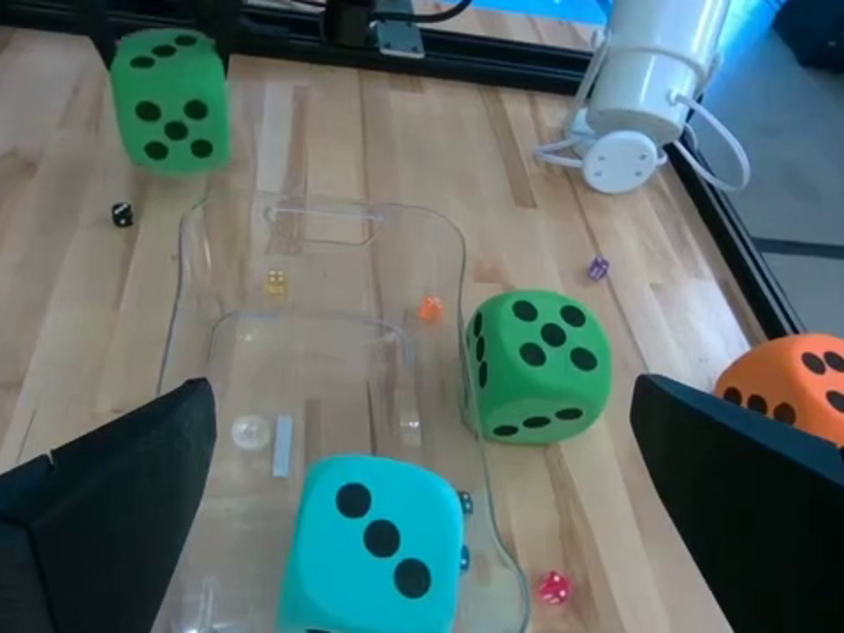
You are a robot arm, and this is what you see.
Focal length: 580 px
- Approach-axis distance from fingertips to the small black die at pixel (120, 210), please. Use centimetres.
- 34.5 cm
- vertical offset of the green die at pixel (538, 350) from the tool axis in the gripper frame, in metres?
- 0.086 m down
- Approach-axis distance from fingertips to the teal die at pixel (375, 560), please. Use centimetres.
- 10.5 cm
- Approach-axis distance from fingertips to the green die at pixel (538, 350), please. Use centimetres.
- 22.3 cm
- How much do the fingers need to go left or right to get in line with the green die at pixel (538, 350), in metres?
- 0.082 m to the right
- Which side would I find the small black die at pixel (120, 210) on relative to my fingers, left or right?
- left
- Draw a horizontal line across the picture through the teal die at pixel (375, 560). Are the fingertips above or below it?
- above
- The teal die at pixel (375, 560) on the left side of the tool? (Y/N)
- Y
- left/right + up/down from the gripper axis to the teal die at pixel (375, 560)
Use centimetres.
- 1.5 cm to the left, 13.6 cm down
